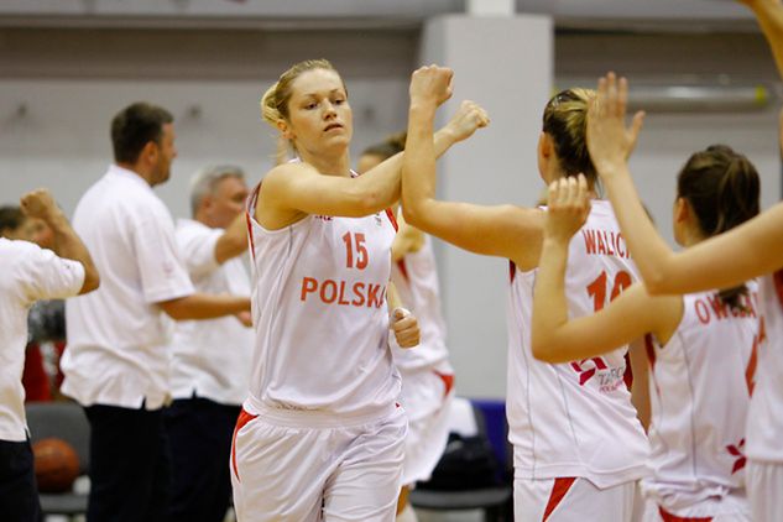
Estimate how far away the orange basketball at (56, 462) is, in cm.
1404.7
